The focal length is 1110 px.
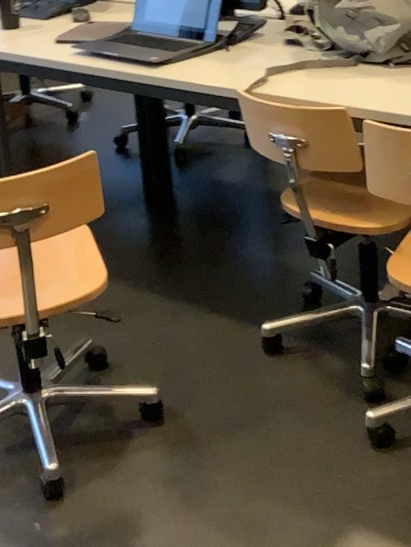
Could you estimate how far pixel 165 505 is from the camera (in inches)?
97.8

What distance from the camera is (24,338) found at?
277 cm

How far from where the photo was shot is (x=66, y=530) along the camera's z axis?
243cm

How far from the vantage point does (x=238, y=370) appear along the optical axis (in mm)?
2965

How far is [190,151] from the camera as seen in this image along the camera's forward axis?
445 cm

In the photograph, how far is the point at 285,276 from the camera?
3.42m

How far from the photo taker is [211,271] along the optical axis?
3501 mm

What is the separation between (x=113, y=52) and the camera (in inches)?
129
